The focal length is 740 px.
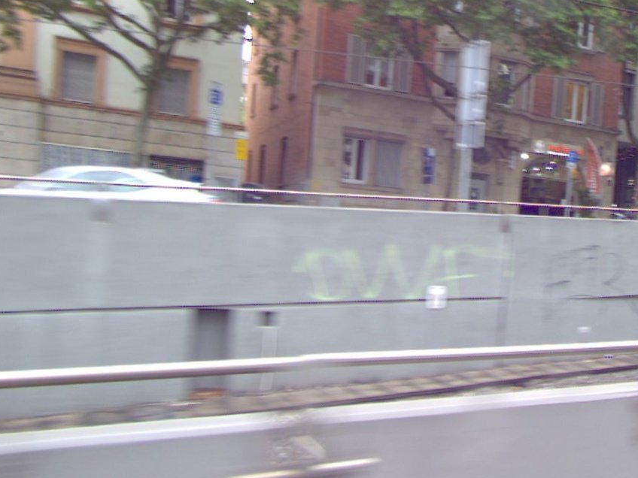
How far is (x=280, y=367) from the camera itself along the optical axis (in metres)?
11.5

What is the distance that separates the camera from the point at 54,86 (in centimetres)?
2787

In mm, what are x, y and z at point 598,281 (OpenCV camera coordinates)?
(5386, 779, 13667)

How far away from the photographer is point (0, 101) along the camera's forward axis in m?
26.9

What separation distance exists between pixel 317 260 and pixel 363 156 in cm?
1991

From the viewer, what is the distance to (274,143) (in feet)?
119

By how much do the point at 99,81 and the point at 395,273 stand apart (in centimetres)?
1934

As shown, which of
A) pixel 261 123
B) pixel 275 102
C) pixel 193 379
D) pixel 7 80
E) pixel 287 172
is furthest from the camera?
pixel 261 123

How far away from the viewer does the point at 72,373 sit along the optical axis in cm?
1049

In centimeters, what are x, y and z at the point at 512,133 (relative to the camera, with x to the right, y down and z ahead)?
(861, -451, 3208)

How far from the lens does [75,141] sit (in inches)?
1094

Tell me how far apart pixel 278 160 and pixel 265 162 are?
2.26 meters

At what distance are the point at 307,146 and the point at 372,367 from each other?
765 inches

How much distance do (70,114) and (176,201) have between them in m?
18.5

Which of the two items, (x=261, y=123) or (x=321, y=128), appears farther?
(x=261, y=123)

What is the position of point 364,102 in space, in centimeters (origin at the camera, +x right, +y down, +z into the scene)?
(196, -542, 3077)

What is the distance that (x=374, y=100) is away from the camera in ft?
101

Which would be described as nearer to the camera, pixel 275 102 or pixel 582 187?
pixel 582 187

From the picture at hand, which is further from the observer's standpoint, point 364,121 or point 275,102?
point 275,102

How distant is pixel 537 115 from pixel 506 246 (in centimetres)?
2204

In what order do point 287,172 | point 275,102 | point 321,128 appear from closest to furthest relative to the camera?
point 321,128, point 287,172, point 275,102

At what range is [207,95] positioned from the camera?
922 inches

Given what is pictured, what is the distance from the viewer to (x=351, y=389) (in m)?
11.1
